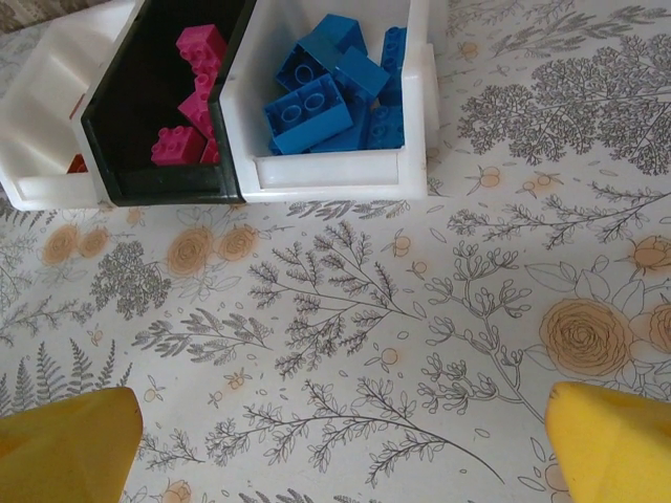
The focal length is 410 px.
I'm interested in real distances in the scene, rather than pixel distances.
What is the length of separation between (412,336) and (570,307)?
0.082 meters

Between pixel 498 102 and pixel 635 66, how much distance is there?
82 millimetres

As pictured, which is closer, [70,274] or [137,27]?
[137,27]

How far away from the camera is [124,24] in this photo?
0.368 metres

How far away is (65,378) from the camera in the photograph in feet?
0.967

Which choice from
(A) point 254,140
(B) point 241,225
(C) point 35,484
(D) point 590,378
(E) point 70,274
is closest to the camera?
(C) point 35,484

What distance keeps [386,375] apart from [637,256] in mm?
143

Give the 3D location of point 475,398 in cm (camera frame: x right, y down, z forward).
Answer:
(6.8, 7.3, 20.3)

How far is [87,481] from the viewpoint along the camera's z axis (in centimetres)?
7.6

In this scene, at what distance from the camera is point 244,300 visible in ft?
0.895

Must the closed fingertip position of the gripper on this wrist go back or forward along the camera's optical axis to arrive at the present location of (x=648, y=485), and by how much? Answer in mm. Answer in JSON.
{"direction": "back", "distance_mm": 28}

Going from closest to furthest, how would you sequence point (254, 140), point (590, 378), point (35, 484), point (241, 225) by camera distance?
point (35, 484) → point (590, 378) → point (254, 140) → point (241, 225)

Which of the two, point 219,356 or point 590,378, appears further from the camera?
point 219,356

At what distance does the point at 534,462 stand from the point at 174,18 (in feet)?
1.328

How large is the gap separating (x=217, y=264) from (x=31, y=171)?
0.704 feet

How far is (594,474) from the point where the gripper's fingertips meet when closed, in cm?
5.1

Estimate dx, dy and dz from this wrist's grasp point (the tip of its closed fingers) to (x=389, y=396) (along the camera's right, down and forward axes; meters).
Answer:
(0.026, 0.042, 0.123)

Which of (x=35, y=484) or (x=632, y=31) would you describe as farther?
(x=632, y=31)

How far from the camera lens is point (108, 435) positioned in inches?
3.23

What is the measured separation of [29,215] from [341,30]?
346mm

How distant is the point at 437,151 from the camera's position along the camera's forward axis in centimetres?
27.4

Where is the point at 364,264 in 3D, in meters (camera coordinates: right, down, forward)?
(0.016, 0.008, 0.256)

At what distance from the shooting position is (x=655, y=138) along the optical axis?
22.9 centimetres

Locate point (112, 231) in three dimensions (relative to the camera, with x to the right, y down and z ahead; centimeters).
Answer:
(-19.4, -1.7, 34.8)

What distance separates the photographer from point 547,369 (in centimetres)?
19.8

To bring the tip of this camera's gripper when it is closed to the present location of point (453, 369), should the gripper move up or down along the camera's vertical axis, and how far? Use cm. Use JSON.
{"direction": "down", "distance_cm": 2.6}

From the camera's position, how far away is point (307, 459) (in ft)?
0.709
